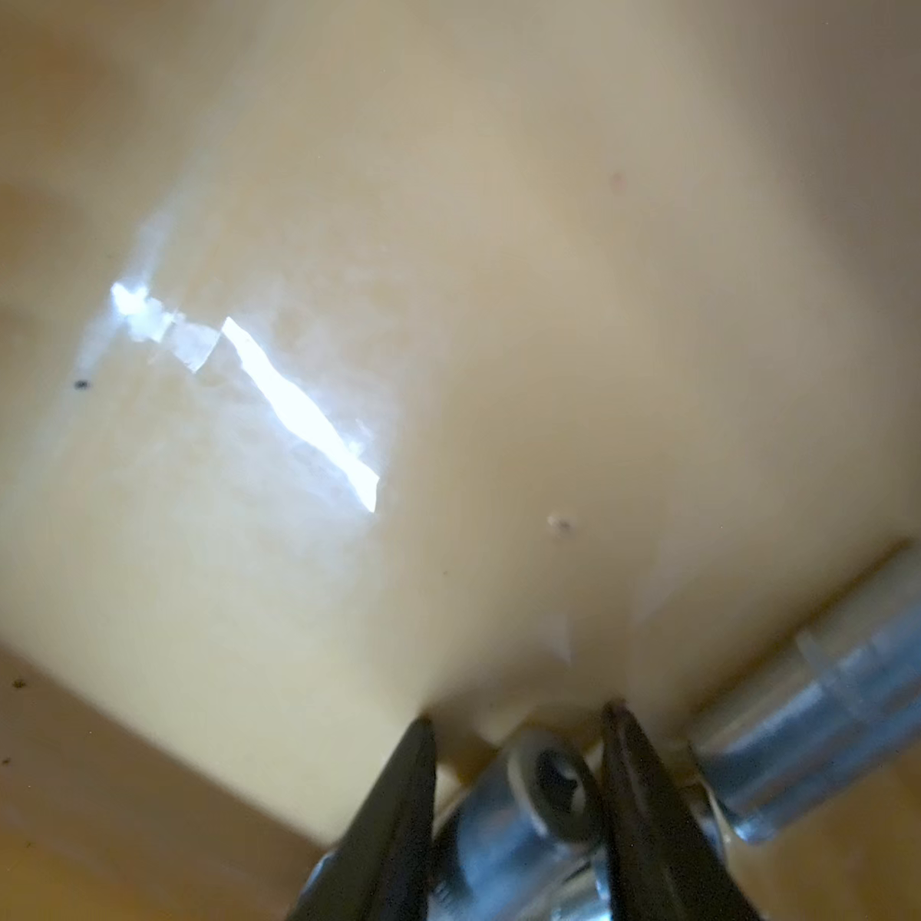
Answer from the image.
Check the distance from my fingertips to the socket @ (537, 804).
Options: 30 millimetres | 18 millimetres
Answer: 18 millimetres
